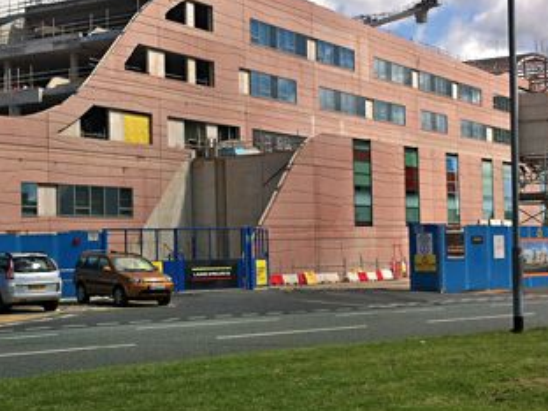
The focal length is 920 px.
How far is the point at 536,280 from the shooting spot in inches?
1467

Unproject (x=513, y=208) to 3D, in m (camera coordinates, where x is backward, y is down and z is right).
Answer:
(-17.22, 0.05, 4.43)

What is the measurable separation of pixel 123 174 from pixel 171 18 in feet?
32.5

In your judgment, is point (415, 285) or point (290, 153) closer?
point (415, 285)

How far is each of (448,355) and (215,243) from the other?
3397 centimetres

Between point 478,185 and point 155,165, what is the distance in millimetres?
37773

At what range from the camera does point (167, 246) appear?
4267 centimetres

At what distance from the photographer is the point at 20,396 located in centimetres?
914

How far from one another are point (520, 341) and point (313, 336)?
14.4 feet

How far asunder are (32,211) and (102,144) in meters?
5.31

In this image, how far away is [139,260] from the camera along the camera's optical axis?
29.2 m

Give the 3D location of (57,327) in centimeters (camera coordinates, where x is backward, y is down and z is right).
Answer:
(-2005, 269, -477)

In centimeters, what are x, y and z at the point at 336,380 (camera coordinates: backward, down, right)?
(-984, 186, 66)

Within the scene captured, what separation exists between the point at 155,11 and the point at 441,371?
41438 millimetres

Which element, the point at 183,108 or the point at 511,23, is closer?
the point at 511,23

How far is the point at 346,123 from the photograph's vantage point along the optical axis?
214ft

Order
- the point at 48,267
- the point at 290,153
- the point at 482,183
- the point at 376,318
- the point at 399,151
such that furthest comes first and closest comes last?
the point at 482,183 > the point at 399,151 > the point at 290,153 > the point at 48,267 > the point at 376,318

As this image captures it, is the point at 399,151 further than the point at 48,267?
Yes

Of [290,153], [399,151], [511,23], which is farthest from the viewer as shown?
[399,151]

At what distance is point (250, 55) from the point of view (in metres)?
55.9

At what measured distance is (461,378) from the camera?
9732 mm

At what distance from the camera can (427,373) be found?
33.4ft

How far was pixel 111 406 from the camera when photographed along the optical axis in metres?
8.39
